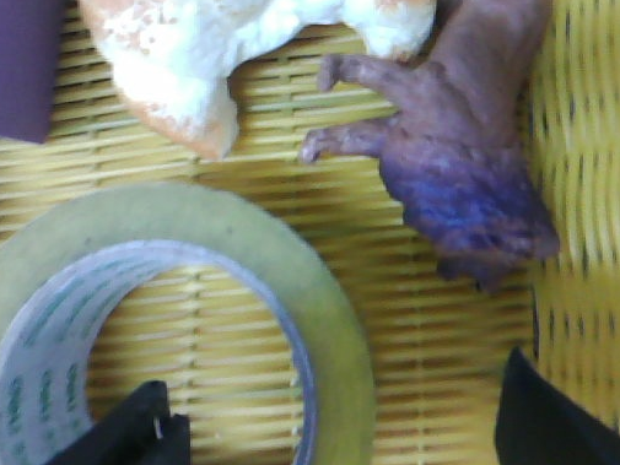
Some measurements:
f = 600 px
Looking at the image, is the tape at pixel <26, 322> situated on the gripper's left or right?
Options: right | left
left
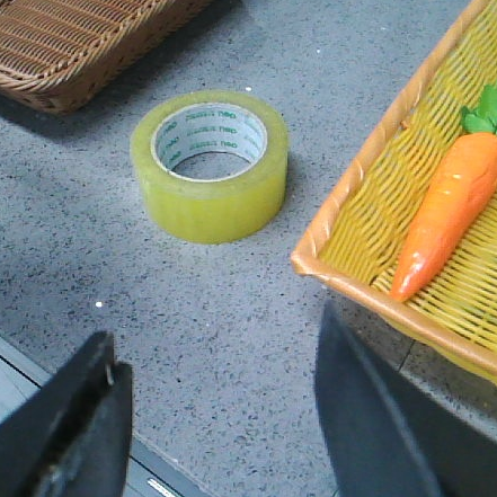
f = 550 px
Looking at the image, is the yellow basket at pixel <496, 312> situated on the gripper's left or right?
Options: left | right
right
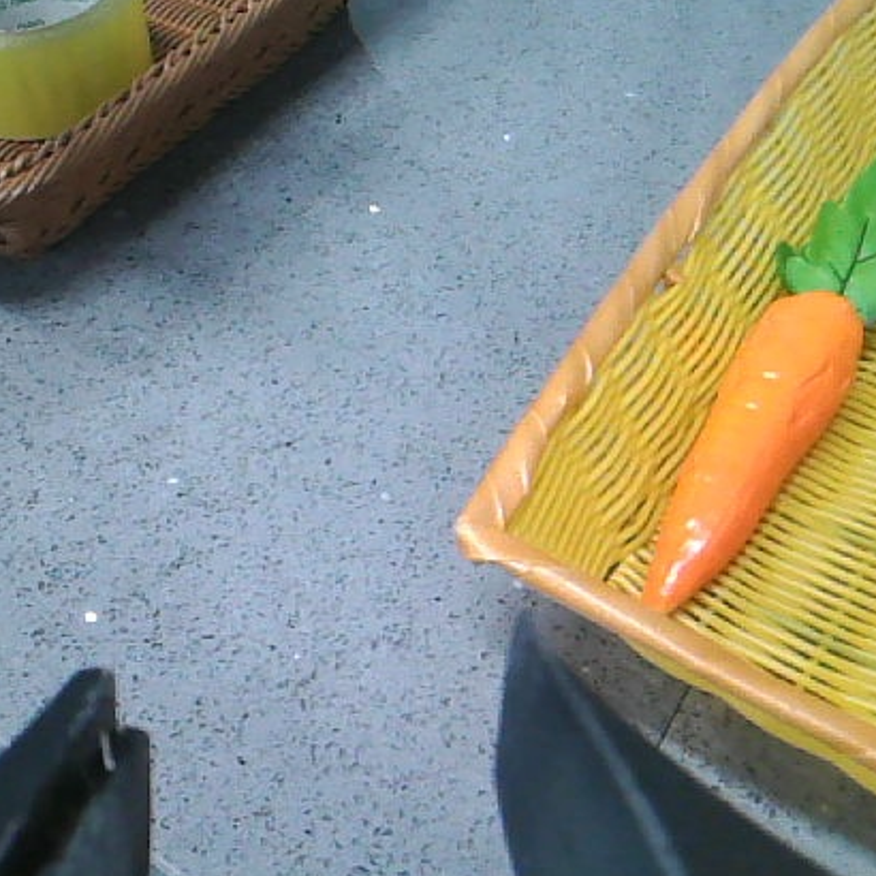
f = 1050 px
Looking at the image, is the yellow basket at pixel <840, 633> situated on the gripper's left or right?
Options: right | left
right
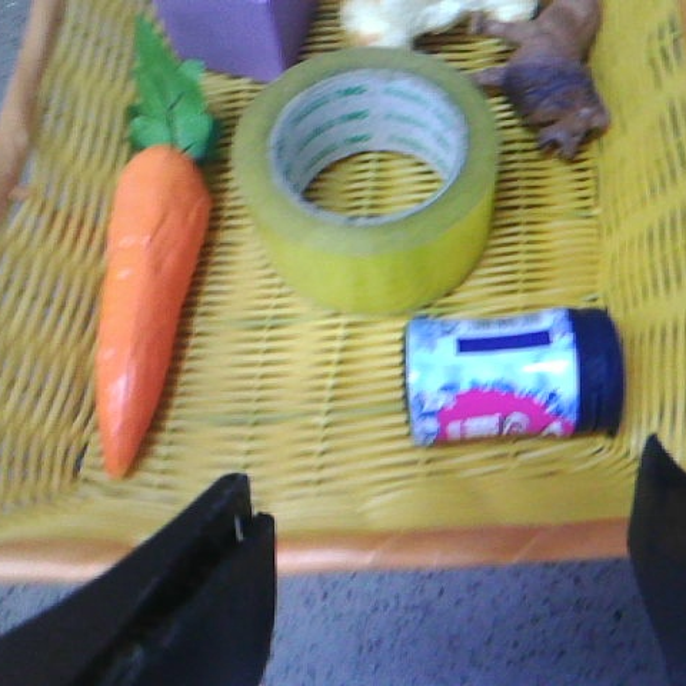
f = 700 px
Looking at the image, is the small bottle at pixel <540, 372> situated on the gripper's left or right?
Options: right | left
right
